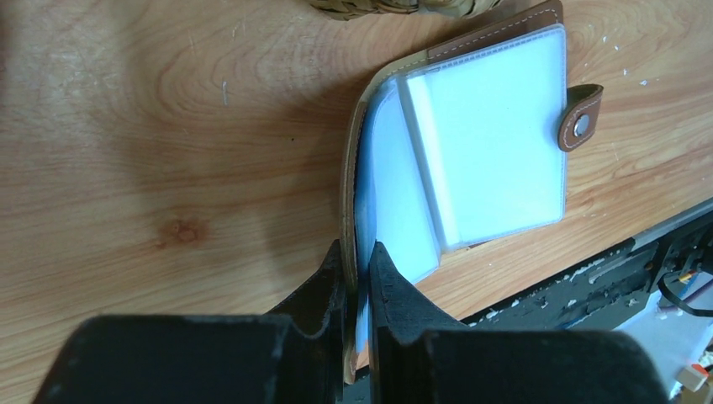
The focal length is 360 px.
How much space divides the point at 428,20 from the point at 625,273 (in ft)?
1.128

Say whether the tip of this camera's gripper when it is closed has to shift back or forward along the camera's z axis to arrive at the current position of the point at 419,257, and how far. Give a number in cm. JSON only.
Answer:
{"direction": "forward", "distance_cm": 2.1}

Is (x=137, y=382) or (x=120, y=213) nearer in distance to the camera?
(x=137, y=382)

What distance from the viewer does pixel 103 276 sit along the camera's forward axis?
0.398 ft

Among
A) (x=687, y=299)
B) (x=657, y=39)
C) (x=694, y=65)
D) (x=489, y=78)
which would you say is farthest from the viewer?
(x=687, y=299)

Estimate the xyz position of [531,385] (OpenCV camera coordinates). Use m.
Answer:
(0.015, 0.016, 0.031)

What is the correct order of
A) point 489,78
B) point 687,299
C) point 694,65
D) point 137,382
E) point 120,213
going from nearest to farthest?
point 137,382, point 120,213, point 489,78, point 694,65, point 687,299

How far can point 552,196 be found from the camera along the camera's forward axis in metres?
0.167

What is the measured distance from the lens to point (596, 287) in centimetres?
32.8

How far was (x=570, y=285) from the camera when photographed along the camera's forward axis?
0.987 ft

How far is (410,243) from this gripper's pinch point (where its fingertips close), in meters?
0.028

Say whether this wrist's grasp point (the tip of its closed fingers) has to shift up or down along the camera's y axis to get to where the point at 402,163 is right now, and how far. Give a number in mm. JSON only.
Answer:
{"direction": "up", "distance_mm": 35}

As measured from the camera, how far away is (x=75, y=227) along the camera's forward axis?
0.111m

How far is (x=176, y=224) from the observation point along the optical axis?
0.414 feet

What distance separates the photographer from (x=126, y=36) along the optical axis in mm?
98

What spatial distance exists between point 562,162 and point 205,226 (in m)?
0.150

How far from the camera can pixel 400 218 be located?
15.7 centimetres

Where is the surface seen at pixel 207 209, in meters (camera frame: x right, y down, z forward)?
(-0.055, 0.001, 0.129)

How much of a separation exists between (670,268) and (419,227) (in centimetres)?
36.7

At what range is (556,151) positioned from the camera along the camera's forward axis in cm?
15.5

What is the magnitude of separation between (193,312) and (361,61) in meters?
0.116

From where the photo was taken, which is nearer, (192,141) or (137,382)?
(137,382)

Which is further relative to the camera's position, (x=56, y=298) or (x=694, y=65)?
(x=694, y=65)

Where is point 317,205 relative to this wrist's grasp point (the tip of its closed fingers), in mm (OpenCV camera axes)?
(-17, -17, 1)

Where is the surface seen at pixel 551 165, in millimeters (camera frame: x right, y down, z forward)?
(83, -18, 158)

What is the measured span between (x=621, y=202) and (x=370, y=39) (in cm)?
25.7
